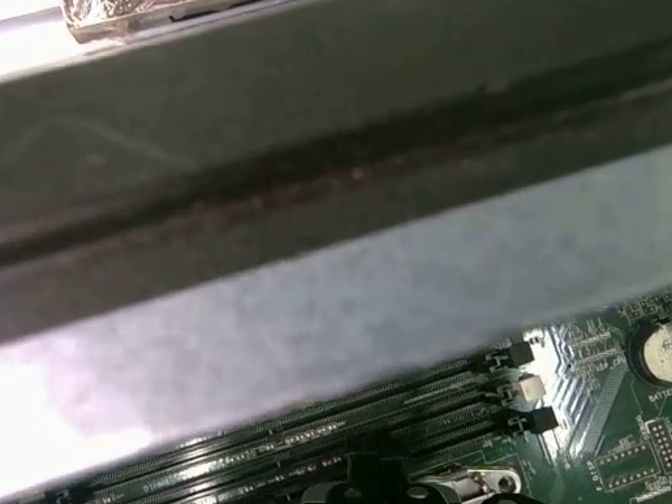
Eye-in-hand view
Give me the depth of the point at (233, 8). Report lengths in inches. Round it. Write numbers in words. Nine inches.
Please compute the straight-line distance between the point at (608, 344) and the point at (650, 496). Report lengths in inches. Round it. Write numbers in words. Two inches.
What distance separates the point at (233, 8) from the point at (180, 503) in inches? Round it. Write numbers in words. Eight inches.
The point at (608, 344): less than 5 inches from camera? No.
Looking at this photo, what's the depth of the point at (662, 315) in inches? Round it. Write numbers in words. Seven inches.
Camera-to-point at (199, 447) range in inches? Round it. Write numbers in words. Six inches.
